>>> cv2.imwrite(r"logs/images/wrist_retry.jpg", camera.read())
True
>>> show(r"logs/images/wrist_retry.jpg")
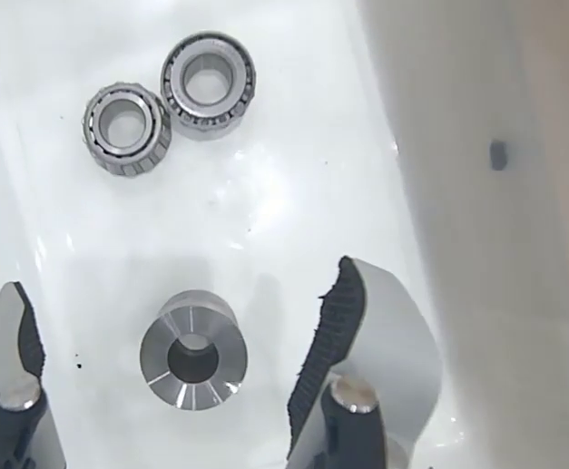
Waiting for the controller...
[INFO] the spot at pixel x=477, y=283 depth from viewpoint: 185 mm
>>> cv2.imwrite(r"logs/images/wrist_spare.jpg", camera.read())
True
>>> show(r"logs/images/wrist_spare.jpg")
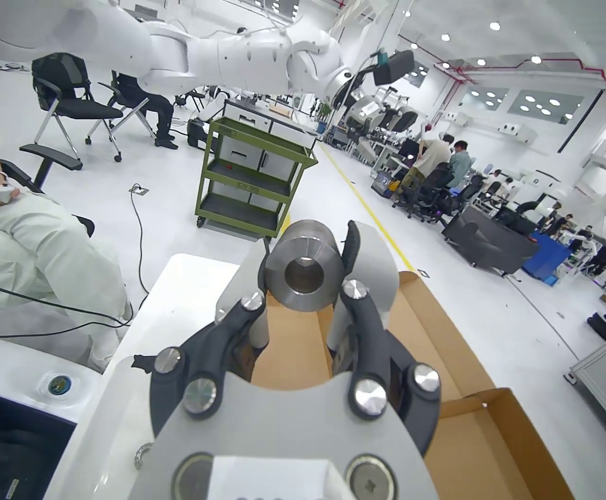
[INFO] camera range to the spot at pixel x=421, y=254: 2695 mm
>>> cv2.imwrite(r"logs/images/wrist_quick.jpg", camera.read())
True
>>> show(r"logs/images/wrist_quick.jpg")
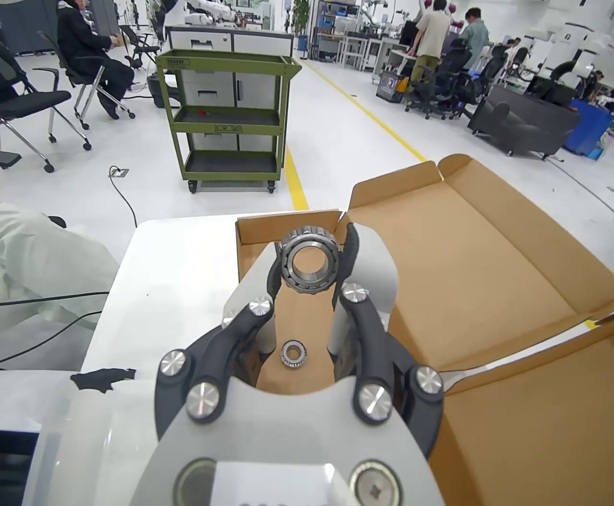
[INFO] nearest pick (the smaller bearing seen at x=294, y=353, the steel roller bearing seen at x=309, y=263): the smaller bearing
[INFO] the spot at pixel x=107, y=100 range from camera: 2128 mm
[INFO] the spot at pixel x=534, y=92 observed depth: 2183 mm
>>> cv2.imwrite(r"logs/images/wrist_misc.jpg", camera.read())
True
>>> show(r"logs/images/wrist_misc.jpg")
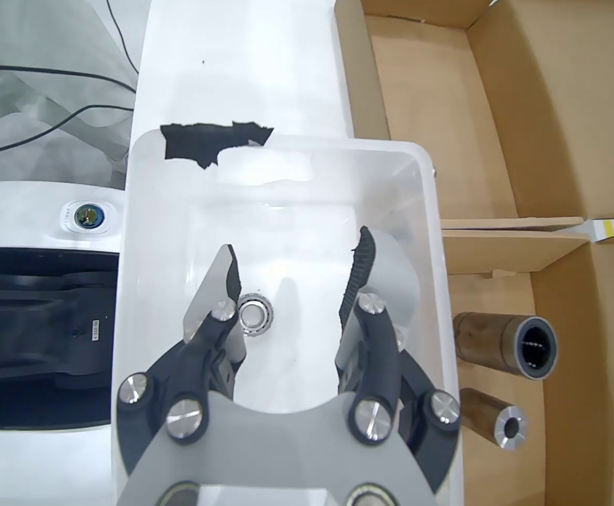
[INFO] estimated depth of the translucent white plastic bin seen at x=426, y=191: 174 mm
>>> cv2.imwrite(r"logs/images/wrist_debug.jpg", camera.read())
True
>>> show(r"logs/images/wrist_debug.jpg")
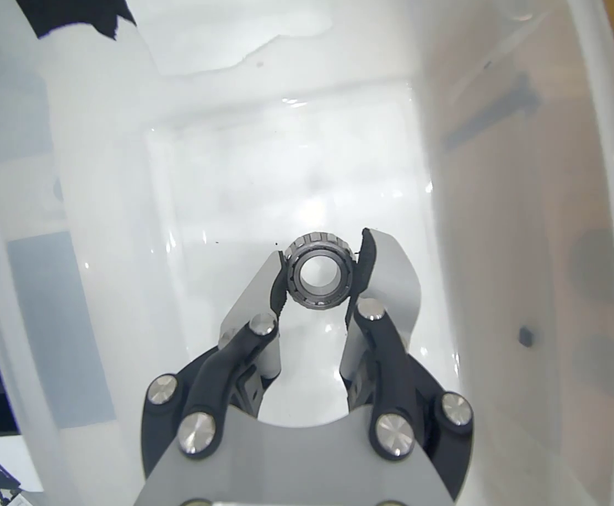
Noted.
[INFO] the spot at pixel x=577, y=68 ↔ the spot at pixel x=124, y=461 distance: 301 mm
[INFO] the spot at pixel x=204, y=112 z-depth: 156 mm
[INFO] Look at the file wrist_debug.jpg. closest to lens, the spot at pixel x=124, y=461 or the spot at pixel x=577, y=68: the spot at pixel x=577, y=68
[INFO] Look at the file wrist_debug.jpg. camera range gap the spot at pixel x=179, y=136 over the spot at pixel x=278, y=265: 43 mm
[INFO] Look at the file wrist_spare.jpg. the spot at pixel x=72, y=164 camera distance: 782 mm
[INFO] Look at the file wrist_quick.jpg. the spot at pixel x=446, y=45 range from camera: 2616 mm
